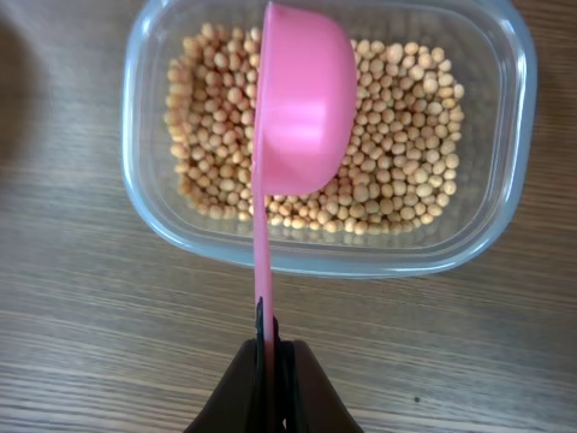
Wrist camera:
The picture puts the point at [183, 298] at a depth of 23.8 cm.
Of the point at [267, 327] and the point at [504, 148], nearest the camera position is the point at [267, 327].
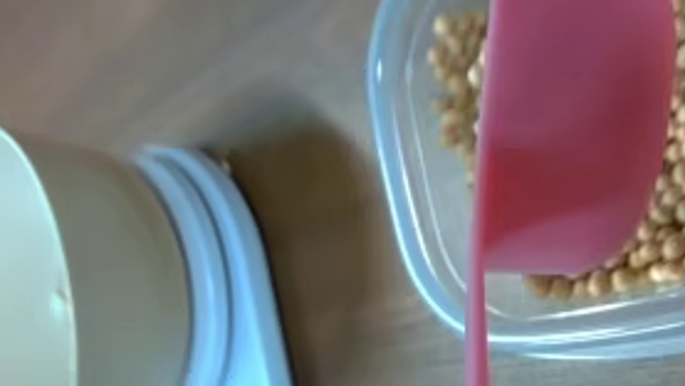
The picture puts the point at [646, 283] at a depth of 19.3 cm.
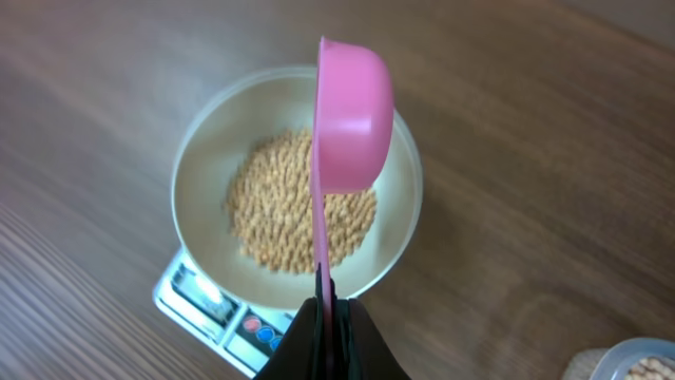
The picture puts the point at [629, 284] at a depth of 29.9 cm.
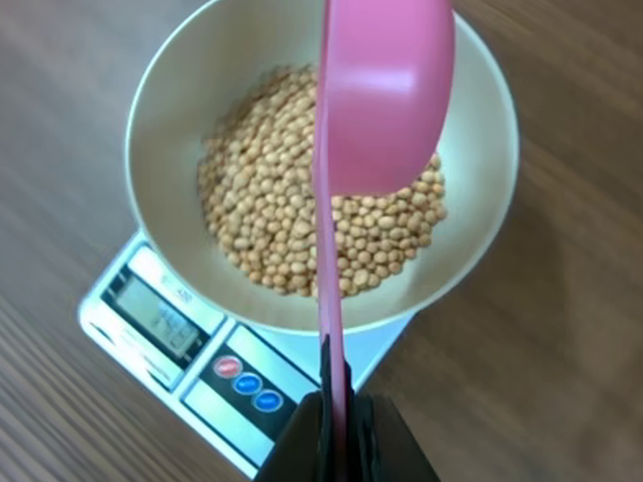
The picture puts the point at [214, 172] at a depth of 28.0 cm.
